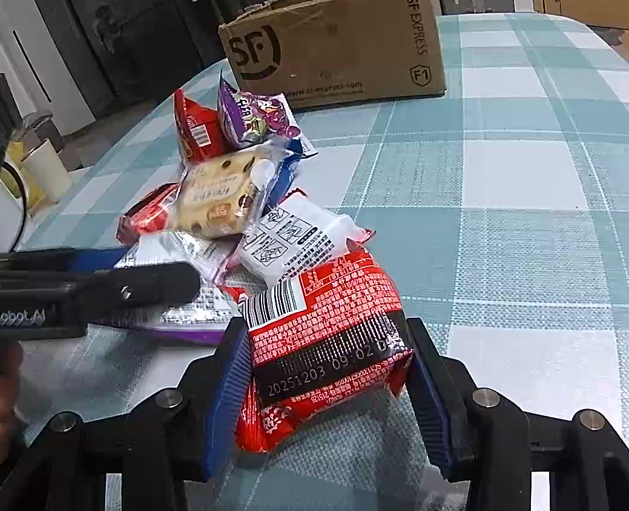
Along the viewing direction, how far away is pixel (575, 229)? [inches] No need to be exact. Estimated at 6 inches.
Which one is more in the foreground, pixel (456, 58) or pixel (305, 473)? Pixel (305, 473) is closer.
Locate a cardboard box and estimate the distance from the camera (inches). (339, 38), 11 inches
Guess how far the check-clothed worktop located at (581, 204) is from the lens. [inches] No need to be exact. Roughly 7 inches from the viewpoint.
